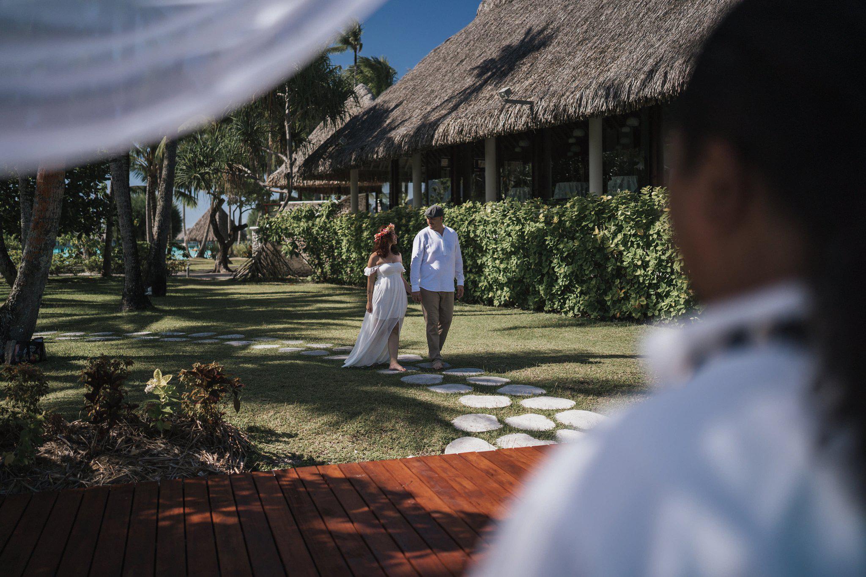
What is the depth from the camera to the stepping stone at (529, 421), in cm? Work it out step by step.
Edge pixels: (504, 420), (554, 423)
Actual span across the view ≈ 38.1 cm
Apparent span = √((554 − 504)² + (423 − 420)²) = 50 px
Focal length ≈ 640 px
Distance from the camera = focal length × actual span / apparent span = 640 × 38.1 / 50 = 487.7 cm
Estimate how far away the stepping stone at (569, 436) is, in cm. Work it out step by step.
Edge pixels: (555, 435), (583, 435)
Actual span across the view ≈ 20.3 cm
Apparent span = 583 − 555 = 28 px
Distance from the camera = focal length × actual span / apparent span = 640 × 20.3 / 28 = 464.0 cm
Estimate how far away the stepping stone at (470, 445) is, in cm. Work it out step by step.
Edge pixels: (444, 451), (497, 447)
Actual span across the view ≈ 36.1 cm
Apparent span = √((497 − 444)² + (451 − 447)²) = 53 px
Distance from the camera = focal length × actual span / apparent span = 640 × 36.1 / 53 = 435.9 cm
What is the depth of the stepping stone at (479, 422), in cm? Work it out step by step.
Edge pixels: (451, 422), (499, 422)
Actual span across the view ≈ 36.8 cm
Apparent span = 499 − 451 = 48 px
Distance from the camera = focal length × actual span / apparent span = 640 × 36.8 / 48 = 490.7 cm
